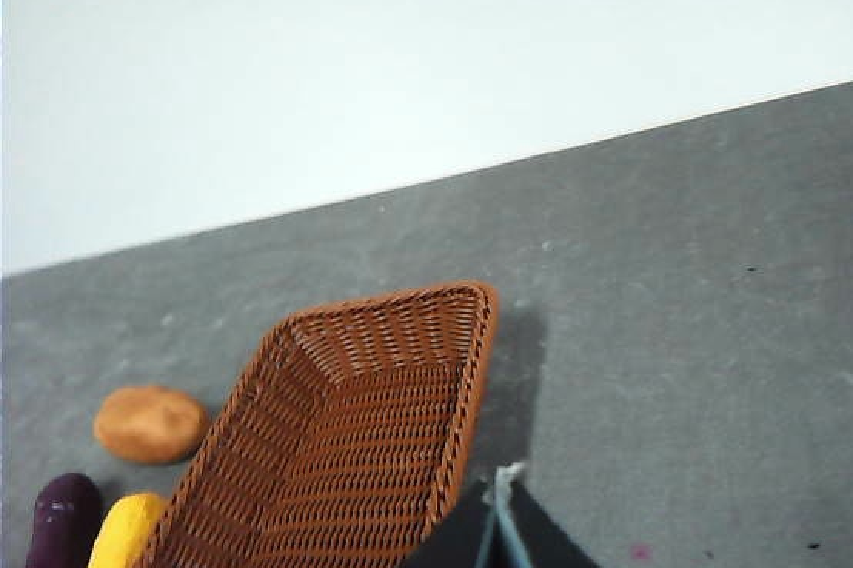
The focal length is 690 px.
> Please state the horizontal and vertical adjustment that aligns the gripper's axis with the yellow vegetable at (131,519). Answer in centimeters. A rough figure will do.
Left 24 cm and down 19 cm.
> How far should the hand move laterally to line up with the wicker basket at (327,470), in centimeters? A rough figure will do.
Left 12 cm.
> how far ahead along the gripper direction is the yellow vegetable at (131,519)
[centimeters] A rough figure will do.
27 cm.
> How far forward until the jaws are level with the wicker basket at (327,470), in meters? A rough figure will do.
0.31 m.
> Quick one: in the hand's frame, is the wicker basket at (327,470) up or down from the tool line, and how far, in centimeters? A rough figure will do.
Down 17 cm.
